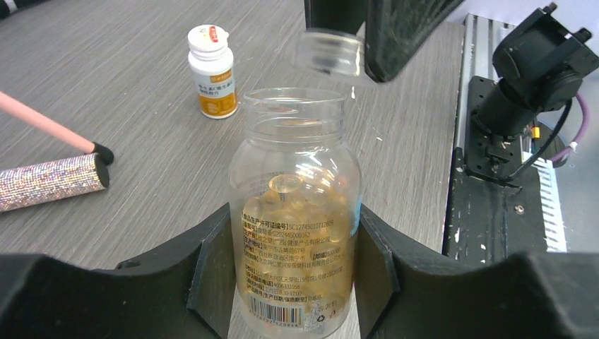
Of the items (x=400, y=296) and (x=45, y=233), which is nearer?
(x=400, y=296)

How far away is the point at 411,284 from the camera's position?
6.6cm

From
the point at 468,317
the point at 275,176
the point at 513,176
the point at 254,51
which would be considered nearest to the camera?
the point at 468,317

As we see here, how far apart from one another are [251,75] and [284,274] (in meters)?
0.399

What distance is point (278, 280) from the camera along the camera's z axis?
3.99 inches

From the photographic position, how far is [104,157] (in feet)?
1.095

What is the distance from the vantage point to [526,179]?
1.259 feet

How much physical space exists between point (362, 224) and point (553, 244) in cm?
34.9

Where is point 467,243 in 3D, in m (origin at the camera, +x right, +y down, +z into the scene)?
(0.183, 0.080, 0.330)

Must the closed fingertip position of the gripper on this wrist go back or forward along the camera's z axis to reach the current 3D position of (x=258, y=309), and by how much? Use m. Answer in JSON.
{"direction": "back", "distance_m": 0.042}

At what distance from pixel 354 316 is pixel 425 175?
7.56 inches

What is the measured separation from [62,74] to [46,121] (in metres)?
0.182

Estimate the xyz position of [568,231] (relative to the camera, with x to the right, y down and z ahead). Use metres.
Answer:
(0.312, 0.071, 0.349)

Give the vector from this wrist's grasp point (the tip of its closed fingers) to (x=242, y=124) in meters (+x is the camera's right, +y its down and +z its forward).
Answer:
(-0.071, -0.078, 0.249)

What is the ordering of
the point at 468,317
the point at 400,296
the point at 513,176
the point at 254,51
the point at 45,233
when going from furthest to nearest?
the point at 254,51
the point at 513,176
the point at 45,233
the point at 400,296
the point at 468,317

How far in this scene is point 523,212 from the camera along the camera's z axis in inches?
14.02

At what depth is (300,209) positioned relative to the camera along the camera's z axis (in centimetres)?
9.5

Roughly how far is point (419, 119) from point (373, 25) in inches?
14.06

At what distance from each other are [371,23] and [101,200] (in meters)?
0.329

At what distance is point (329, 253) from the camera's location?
10.1cm

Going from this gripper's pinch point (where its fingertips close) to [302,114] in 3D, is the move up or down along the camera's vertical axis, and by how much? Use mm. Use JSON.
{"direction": "up", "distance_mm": 35}

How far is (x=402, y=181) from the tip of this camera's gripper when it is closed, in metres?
0.255

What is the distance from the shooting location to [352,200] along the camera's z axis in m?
0.102

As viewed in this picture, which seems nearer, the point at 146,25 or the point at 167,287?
the point at 167,287

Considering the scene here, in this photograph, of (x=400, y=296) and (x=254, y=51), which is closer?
(x=400, y=296)

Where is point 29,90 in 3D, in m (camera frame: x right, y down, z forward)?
(-0.352, -0.105, 0.394)

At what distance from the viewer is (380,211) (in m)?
0.344
